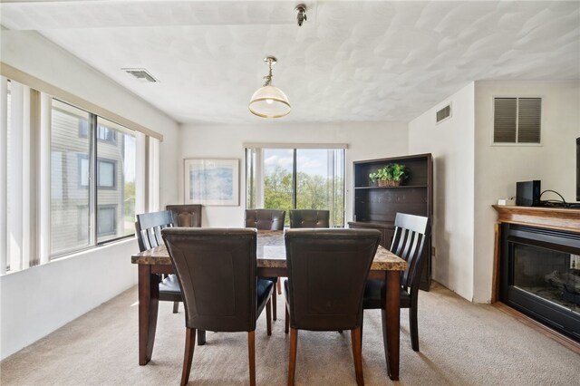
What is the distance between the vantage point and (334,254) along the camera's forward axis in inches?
46.6

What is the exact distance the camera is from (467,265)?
8.54 ft

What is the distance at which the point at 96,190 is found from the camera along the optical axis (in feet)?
7.95

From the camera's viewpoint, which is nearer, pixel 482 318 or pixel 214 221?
pixel 482 318

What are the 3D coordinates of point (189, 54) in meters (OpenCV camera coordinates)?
(-0.87, -1.20, 2.02)

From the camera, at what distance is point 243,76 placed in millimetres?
2375

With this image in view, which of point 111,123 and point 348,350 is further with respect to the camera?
point 111,123

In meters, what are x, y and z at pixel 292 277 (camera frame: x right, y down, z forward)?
(0.01, 0.46, 1.27)

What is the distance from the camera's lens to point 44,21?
146 cm

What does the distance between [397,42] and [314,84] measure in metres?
0.93

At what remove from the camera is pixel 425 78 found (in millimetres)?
2426

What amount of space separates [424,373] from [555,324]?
56.3 inches

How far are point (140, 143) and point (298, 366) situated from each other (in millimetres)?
3168

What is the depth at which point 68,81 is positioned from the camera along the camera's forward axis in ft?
6.73

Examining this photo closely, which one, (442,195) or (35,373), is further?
(442,195)

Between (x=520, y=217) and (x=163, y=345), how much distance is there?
11.2ft

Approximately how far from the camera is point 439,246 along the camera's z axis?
3.07 m

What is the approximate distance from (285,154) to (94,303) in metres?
3.10

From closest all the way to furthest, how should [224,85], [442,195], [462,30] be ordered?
[462,30] < [224,85] < [442,195]

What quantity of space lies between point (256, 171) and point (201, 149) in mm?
1001

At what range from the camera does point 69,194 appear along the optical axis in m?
2.14

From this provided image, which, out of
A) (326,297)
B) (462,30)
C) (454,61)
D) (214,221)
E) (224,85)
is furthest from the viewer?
(214,221)

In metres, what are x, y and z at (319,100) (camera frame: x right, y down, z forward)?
(0.38, -1.19, 2.97)
